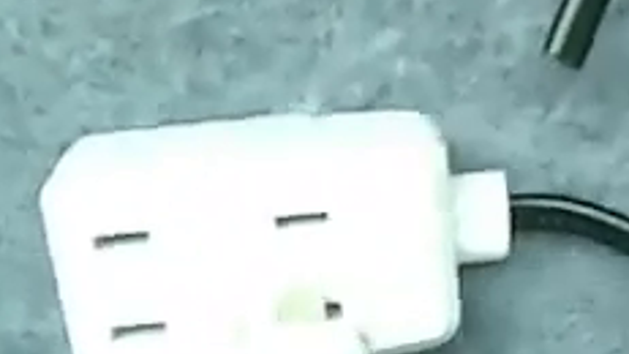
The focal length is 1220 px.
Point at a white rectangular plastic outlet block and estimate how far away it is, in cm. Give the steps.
Position in the image: (186, 230)
Edge pixels: (56, 268), (505, 218)
Size in pixels = √((505 − 56)² + (268 − 218)²) = 452 px
True size ≈ 5.6 cm
Depth = focal length × true size / size in pixels = 1220 × 5.6 / 452 = 15.1 cm
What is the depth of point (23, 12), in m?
0.15
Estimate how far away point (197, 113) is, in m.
0.16
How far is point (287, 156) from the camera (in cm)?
13.9
